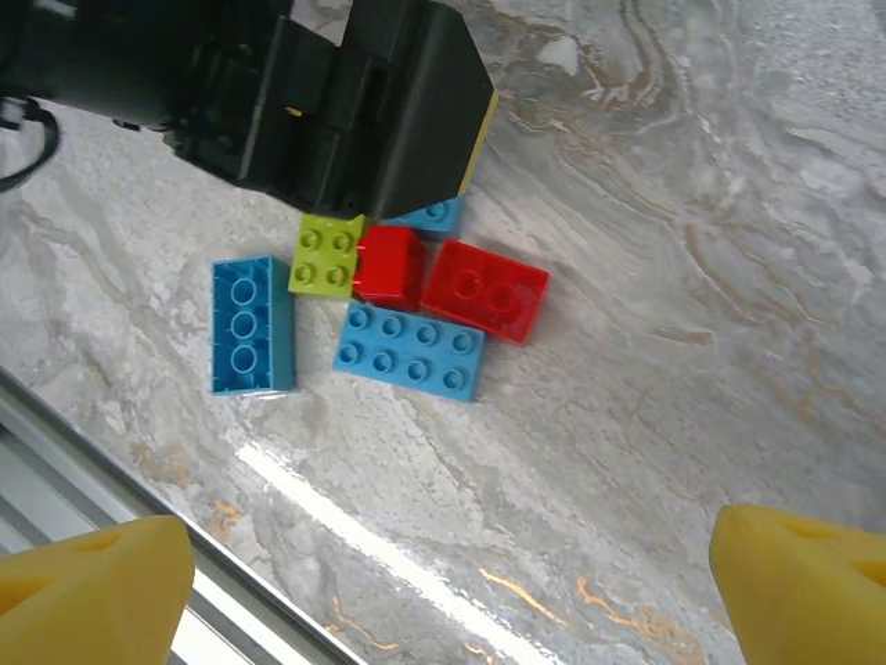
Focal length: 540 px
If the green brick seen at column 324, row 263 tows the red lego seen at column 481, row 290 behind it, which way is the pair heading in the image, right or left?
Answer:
Left.
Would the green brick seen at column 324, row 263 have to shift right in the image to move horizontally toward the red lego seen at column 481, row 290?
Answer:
Yes.
